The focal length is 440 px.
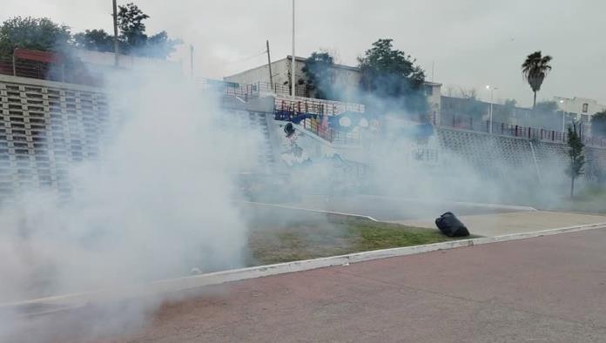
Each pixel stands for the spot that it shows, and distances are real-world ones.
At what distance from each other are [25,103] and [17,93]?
60.8 inches

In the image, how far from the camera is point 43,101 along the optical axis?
10.5 m

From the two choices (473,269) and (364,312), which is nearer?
(364,312)

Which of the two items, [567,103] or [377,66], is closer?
[377,66]

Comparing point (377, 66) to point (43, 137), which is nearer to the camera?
point (43, 137)

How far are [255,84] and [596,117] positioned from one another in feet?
171

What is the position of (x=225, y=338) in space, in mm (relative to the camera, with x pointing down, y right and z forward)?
(1349, -630, 3553)

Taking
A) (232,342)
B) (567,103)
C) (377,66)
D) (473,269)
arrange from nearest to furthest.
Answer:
1. (232,342)
2. (473,269)
3. (377,66)
4. (567,103)

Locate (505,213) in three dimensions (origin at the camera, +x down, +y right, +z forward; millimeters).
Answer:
(1389, 6658, 14445)

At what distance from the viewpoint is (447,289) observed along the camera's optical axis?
5211mm

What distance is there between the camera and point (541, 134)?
34375 millimetres

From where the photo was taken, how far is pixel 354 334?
144 inches

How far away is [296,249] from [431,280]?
2402mm

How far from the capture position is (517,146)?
101 feet

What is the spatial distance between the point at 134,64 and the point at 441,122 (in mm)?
20942

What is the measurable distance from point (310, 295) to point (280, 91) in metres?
18.1

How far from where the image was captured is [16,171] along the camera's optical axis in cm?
902

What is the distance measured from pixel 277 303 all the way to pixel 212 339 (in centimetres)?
116

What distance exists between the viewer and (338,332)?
12.1 ft

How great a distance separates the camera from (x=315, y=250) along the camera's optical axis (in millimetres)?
7266

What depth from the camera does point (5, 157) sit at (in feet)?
35.0

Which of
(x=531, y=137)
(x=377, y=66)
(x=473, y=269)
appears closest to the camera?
(x=473, y=269)

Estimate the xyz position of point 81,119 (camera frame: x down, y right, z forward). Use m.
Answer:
(-0.99, -4.22, 8.36)
